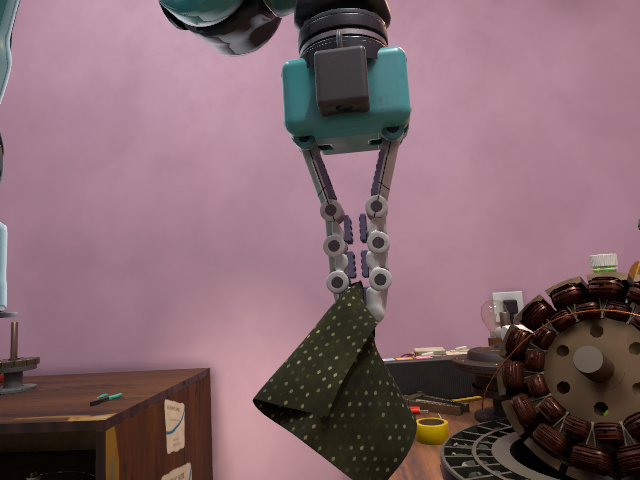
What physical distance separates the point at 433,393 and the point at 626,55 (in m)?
1.211

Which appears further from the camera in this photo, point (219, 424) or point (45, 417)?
point (219, 424)

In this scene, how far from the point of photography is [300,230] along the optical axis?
4.562 ft

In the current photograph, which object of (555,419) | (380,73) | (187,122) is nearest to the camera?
(555,419)

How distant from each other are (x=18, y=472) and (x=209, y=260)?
2.372ft

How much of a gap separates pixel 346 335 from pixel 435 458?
394mm

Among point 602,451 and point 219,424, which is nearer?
point 602,451

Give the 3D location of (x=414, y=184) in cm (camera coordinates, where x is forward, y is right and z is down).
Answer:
(138.1, 28.3, -16.6)

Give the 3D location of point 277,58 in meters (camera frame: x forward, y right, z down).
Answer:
(1.463, -0.135, -0.576)

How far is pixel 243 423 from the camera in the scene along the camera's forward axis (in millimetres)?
1335

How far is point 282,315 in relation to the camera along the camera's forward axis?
4.475 ft

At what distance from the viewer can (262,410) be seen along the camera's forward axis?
265 mm

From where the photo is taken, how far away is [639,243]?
1312 mm

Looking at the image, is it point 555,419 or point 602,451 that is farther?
point 555,419

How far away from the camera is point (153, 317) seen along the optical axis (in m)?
1.392

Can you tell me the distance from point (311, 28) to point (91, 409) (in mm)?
844

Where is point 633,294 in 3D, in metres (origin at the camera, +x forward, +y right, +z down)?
(0.241, 0.164, 0.028)

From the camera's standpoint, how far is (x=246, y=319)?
1371 millimetres

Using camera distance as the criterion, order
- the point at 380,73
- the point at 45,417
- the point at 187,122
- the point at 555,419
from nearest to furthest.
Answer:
the point at 555,419
the point at 380,73
the point at 45,417
the point at 187,122

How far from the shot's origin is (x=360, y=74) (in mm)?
276

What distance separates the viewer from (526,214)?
4.416 ft

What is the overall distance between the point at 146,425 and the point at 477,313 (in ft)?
2.980

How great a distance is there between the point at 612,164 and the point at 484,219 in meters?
0.404
